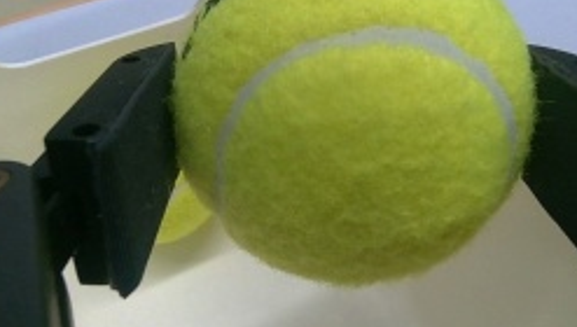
As for the spot at pixel x=169, y=36 and the spot at pixel x=353, y=152, the farther away is the spot at pixel x=169, y=36.
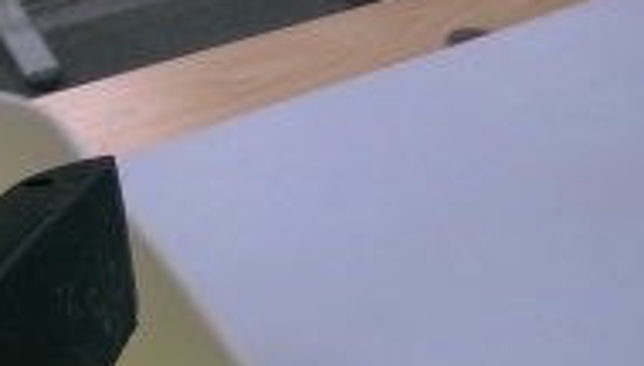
As for the spot at pixel x=147, y=22 and the spot at pixel x=584, y=357, the farther away is the spot at pixel x=147, y=22.
